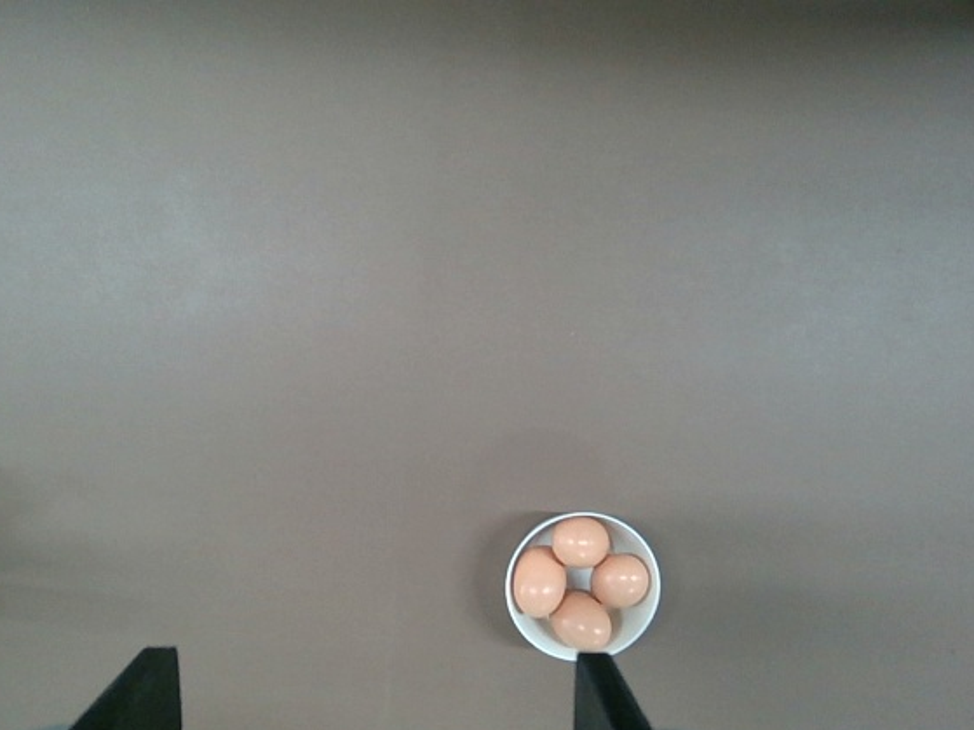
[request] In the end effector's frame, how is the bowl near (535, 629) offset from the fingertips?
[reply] right: 9.9 cm, down: 14.7 cm, forward: 35.1 cm
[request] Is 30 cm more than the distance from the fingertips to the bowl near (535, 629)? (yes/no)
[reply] no
